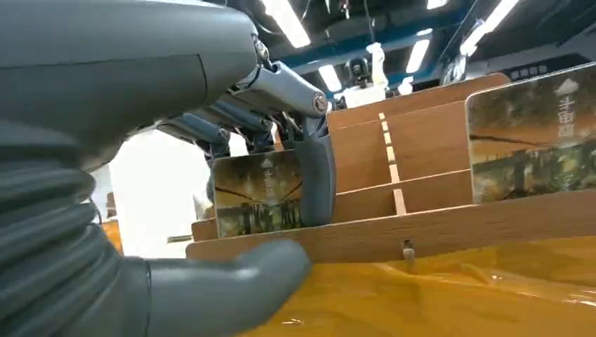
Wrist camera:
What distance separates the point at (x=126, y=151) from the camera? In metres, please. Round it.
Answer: About 0.60 metres.
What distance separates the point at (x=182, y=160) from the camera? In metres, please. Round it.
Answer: About 0.74 metres.
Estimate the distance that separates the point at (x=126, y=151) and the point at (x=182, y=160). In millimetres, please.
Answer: About 157 millimetres.
